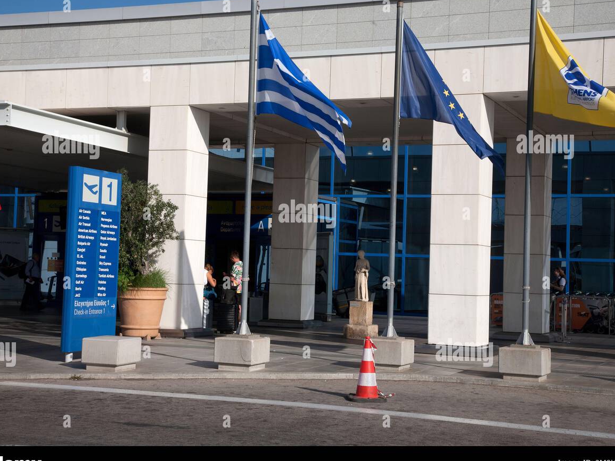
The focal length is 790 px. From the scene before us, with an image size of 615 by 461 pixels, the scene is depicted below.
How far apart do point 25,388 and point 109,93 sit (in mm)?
9946

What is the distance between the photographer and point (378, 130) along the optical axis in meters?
22.2

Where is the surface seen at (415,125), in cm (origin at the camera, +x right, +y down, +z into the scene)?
(287, -280, 2113)

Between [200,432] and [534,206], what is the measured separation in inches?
633

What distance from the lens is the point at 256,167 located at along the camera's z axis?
1015 inches

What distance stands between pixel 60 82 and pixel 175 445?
14.4 m

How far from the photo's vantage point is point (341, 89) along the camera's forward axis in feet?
58.3

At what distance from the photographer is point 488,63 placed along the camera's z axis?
1668cm

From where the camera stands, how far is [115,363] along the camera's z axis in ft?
41.4

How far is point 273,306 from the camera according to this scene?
23.5 m

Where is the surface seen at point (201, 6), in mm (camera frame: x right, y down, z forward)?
(-2698, -5714, 20203)

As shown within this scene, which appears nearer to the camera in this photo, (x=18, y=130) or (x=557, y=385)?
(x=557, y=385)

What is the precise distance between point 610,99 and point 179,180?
10079 mm

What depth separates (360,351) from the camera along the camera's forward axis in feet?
54.9

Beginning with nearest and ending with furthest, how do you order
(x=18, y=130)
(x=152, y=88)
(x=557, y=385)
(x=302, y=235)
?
(x=557, y=385), (x=18, y=130), (x=152, y=88), (x=302, y=235)

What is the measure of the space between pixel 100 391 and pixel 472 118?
9.82 m

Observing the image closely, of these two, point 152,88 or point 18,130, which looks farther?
point 152,88

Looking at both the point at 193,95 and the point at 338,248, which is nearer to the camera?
the point at 193,95

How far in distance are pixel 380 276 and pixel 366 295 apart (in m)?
9.83

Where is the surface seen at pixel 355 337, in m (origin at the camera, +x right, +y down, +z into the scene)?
(1.18, 2.62, 19.32)

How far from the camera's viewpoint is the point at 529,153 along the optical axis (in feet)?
42.6

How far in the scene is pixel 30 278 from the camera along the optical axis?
88.7 feet

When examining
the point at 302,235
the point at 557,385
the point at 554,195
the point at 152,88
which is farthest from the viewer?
the point at 554,195
